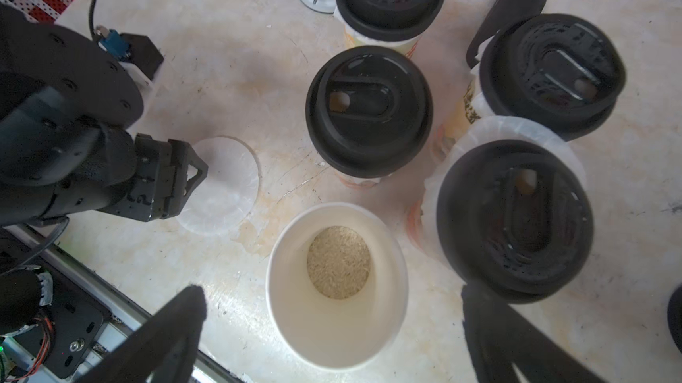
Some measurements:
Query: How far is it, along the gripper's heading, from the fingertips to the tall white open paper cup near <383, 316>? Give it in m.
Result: 0.054
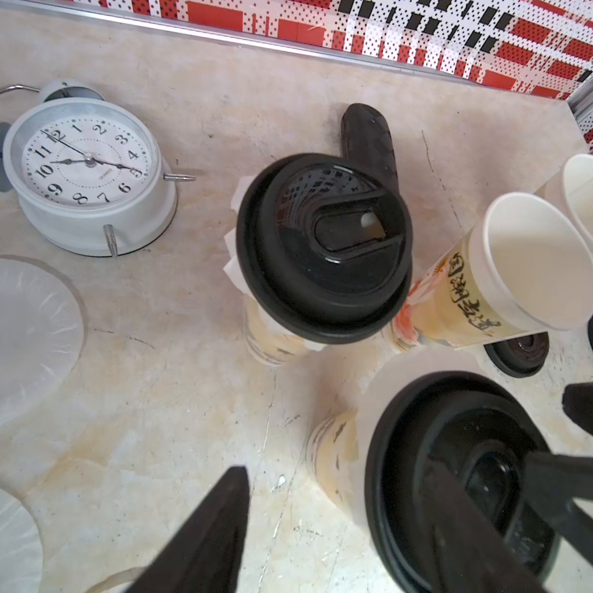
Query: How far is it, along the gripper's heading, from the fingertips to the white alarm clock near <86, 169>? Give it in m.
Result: 0.214
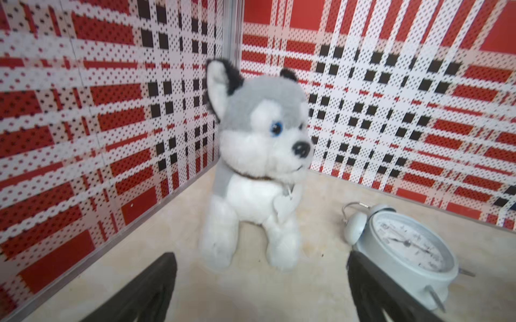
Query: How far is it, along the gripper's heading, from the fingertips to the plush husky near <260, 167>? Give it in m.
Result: 0.100
